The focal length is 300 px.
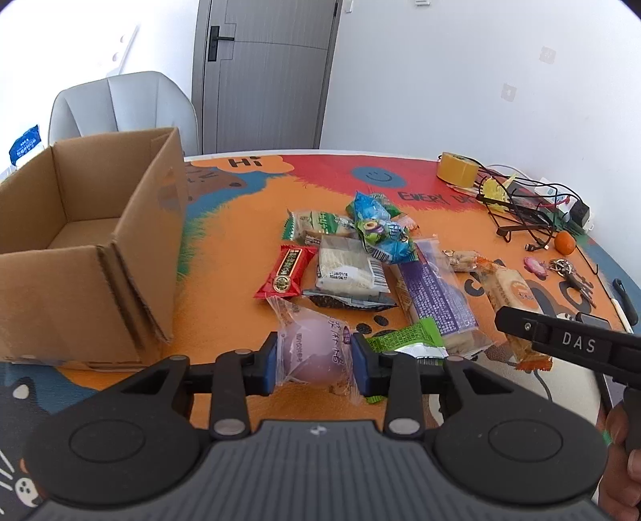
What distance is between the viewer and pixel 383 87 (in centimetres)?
119.2

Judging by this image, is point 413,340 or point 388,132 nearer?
point 413,340

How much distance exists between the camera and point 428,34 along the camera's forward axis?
84.4 cm

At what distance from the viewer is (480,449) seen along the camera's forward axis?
0.155 ft

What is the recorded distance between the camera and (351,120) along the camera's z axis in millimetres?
1498

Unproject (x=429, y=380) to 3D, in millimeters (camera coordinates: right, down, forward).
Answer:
(38, 38, 92)

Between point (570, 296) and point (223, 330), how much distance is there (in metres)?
0.401

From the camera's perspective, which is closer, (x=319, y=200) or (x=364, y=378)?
(x=364, y=378)

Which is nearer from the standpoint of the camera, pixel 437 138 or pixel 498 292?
pixel 498 292

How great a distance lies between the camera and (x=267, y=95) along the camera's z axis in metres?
1.580

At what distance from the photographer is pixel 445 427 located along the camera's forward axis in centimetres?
5.6

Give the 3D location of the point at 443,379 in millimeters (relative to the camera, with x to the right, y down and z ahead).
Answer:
(42, 37, 88)

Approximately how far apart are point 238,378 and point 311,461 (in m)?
0.040

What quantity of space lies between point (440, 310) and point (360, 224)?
93 millimetres

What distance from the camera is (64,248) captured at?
0.087 m

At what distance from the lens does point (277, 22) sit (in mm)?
1283

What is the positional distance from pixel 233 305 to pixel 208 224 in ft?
0.385

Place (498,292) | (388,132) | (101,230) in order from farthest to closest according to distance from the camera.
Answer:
(388,132), (101,230), (498,292)

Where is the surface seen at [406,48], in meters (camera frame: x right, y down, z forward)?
(0.383, -0.945, 0.982)

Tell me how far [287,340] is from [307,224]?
15.2cm

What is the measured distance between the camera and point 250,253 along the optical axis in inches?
10.20

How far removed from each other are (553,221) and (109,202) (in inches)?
27.56

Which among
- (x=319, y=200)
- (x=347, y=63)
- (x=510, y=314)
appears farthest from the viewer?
(x=347, y=63)
